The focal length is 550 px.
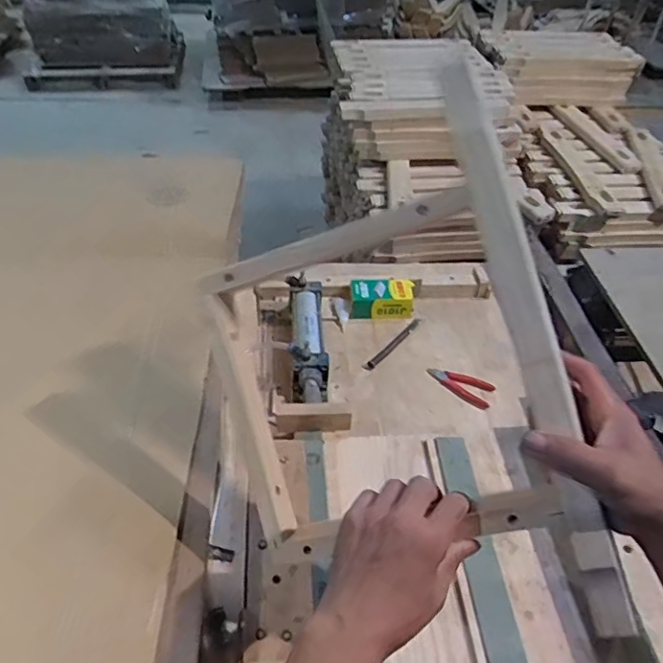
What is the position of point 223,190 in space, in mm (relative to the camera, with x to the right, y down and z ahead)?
(-208, -273, 1063)

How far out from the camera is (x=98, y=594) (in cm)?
55.6

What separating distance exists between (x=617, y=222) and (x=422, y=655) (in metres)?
1.22

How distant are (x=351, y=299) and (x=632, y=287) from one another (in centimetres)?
49.4

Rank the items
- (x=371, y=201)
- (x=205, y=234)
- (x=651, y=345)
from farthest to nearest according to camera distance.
1. (x=371, y=201)
2. (x=205, y=234)
3. (x=651, y=345)

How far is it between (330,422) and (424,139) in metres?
0.99

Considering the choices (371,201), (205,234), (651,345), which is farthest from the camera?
(371,201)

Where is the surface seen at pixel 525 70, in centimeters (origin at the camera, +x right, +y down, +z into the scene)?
(59.5, -80.1, 168.9)

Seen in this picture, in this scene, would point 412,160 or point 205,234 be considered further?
point 412,160

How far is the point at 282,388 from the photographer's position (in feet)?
3.12

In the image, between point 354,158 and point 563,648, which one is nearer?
point 563,648

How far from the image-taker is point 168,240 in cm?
98.4

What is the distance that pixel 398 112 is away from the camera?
1488 millimetres

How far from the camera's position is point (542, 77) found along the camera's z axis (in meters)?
1.71

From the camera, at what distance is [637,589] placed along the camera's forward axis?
0.64m

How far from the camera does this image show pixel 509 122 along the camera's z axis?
162.7 cm

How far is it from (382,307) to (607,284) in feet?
1.30

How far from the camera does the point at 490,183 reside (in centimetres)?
43.3

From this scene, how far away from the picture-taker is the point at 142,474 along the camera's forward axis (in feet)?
2.13

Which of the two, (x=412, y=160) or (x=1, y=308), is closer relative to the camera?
(x=1, y=308)

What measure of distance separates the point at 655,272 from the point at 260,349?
724mm

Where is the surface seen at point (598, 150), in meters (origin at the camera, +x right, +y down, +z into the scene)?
(0.802, -0.543, 1.655)

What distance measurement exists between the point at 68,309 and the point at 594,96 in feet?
5.76
